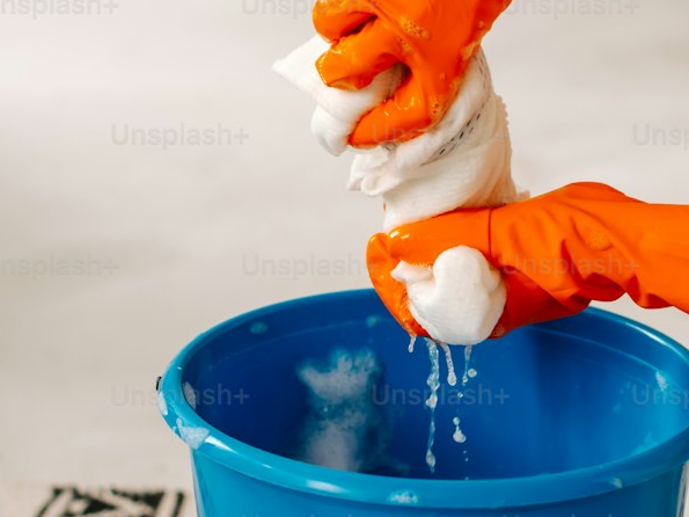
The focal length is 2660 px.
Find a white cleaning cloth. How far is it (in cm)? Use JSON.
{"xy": [426, 182], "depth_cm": 140.8}
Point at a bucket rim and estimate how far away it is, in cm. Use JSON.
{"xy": [429, 487], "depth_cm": 132.1}
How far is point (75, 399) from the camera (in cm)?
206.5
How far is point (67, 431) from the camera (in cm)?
201.2
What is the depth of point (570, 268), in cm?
140.8
